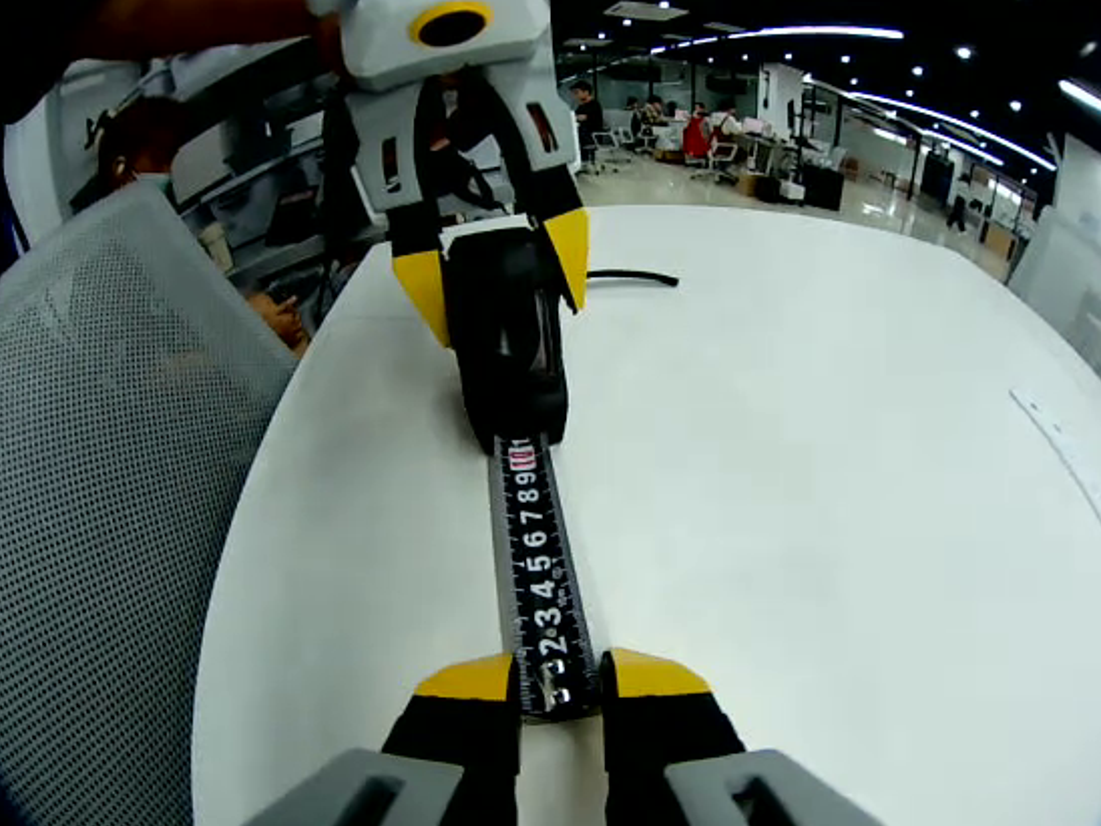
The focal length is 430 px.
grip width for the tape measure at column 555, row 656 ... 2.5 cm
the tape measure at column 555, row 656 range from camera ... 11.5 cm
